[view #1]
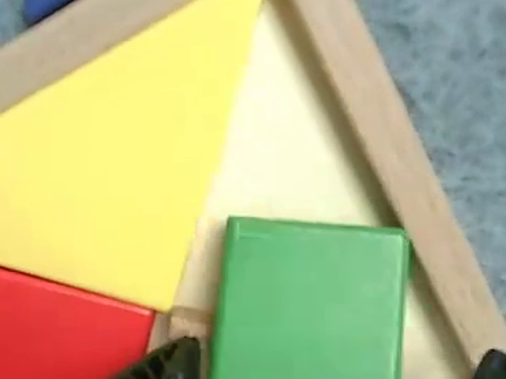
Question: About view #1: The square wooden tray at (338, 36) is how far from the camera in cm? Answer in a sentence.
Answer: The square wooden tray at (338, 36) sits about 12.1 centimetres away.

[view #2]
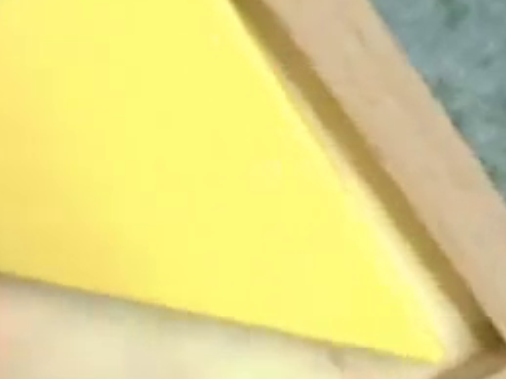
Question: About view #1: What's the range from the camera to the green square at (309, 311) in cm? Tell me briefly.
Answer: Looks like 12.0 centimetres.

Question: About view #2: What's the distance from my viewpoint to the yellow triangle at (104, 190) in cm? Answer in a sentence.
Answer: I'd say 11.8 centimetres.

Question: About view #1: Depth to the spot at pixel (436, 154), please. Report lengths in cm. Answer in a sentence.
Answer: It's roughly 12.8 centimetres from the lens.

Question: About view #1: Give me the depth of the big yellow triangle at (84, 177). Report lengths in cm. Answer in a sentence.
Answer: I'd estimate 12.5 centimetres.

